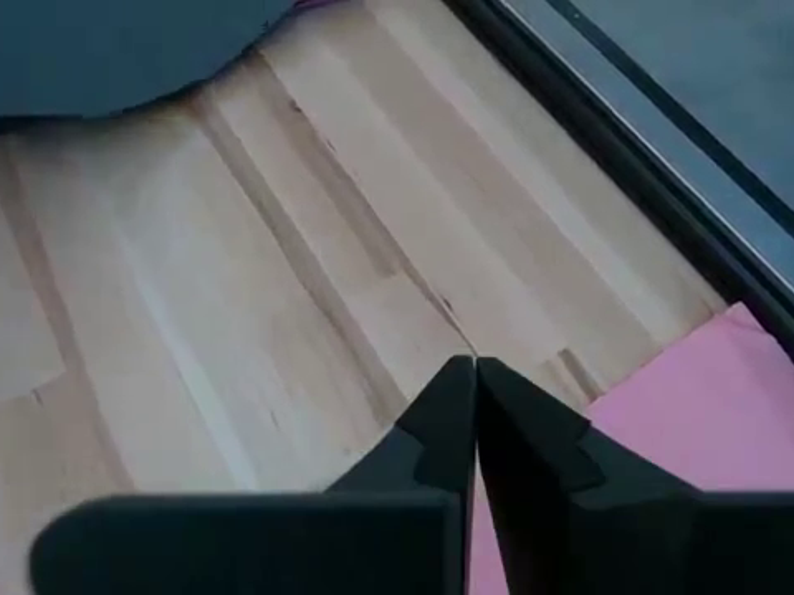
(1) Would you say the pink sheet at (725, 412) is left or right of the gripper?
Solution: Right.
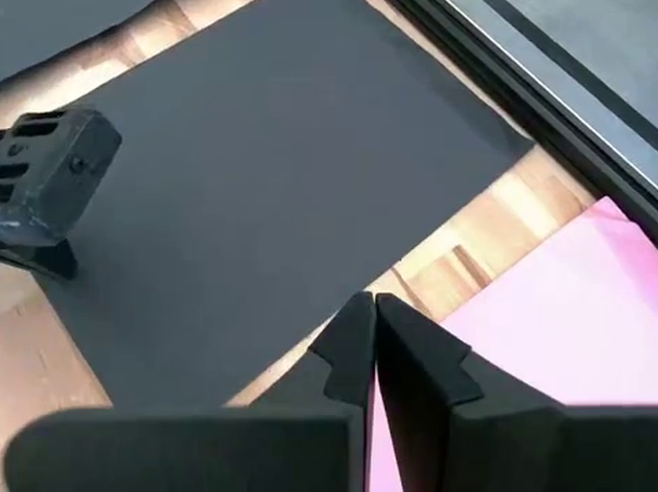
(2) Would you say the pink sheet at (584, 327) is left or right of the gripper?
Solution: Right.
